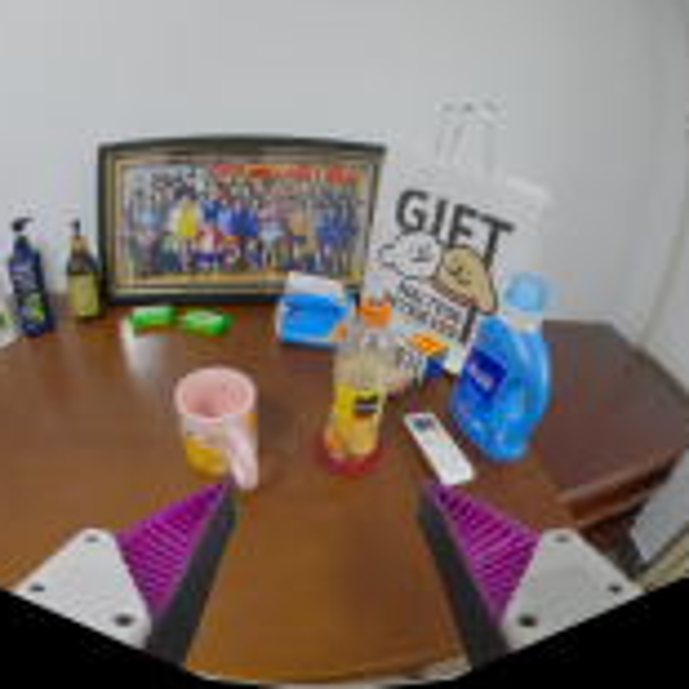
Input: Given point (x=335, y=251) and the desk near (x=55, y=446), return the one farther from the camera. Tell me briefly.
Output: Point (x=335, y=251) is farther.
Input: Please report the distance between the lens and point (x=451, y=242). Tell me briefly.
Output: 0.600 metres or so.
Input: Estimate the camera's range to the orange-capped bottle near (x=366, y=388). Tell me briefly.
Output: About 0.418 metres.
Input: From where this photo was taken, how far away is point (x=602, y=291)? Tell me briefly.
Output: 1.077 metres from the camera.
